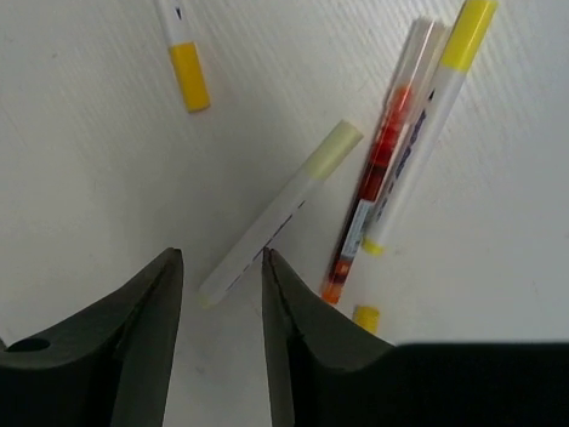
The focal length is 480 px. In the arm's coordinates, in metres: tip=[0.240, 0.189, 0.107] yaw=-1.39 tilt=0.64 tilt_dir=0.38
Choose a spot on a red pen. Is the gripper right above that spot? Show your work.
Red pen: pixel (424, 47)
Going straight down, the gripper lands at: (257, 191)
Gap right in the image ≈ 0.074 m
Gap up in the image ≈ 0.069 m
Image right, in the arm's axes = (cos(yaw), sin(yaw)) = (cos(-1.39), sin(-1.39)) = (0.180, -0.984)
Image up, in the arm's axes = (-sin(yaw), cos(yaw)) = (0.984, 0.180)
Move = gap right × image right + gap up × image up = 0.074 × (0.180, -0.984) + 0.069 × (0.984, 0.180) = (0.081, -0.060) m
New position = tip + move = (0.240, 0.189) + (0.081, -0.060) = (0.321, 0.129) m
Distance to move = √(0.081² + (-0.060)²) = 0.101 m
Lined up (within 0.02 m)? 0.101 ≥ 0.02, so no
